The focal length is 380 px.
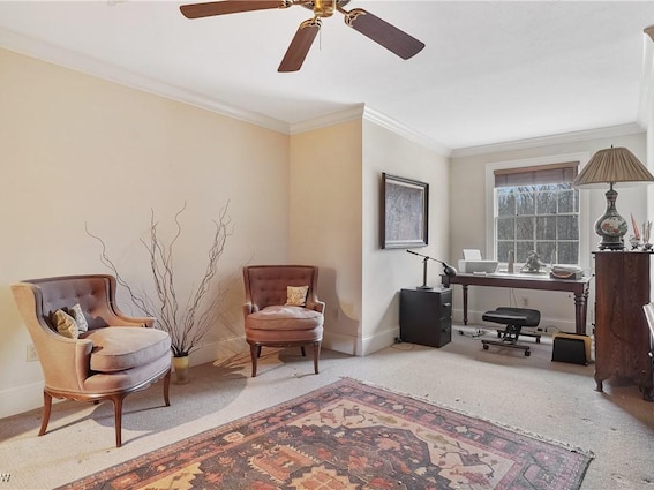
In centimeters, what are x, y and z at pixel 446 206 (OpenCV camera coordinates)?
(176, -56, 564)

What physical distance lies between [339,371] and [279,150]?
8.19 feet

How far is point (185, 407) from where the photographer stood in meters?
2.55

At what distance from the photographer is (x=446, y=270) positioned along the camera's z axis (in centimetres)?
458

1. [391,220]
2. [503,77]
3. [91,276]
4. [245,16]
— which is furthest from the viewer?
[391,220]

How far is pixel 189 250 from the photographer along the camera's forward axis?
11.3ft

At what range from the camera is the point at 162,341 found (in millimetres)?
2375

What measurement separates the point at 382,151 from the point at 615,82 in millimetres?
2048

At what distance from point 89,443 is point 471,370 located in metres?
2.92

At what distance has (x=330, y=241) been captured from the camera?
4074 millimetres

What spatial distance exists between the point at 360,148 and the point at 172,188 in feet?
6.06

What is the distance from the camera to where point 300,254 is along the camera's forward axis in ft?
14.2

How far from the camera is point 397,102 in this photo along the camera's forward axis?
3700 mm

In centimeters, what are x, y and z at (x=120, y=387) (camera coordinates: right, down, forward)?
(-115, 79, 207)

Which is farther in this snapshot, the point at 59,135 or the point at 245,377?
the point at 245,377

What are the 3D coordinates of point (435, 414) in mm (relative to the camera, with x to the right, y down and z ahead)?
(702, 1102, 2487)

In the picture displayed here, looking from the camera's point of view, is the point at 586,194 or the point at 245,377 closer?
the point at 245,377

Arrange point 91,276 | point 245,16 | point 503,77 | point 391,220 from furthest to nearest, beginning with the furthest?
point 391,220 → point 503,77 → point 91,276 → point 245,16

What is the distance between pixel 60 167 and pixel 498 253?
5131 millimetres

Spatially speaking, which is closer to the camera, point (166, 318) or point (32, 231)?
point (32, 231)

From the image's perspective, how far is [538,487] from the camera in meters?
1.77

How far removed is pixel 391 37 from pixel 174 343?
292 cm

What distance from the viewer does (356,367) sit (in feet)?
11.4
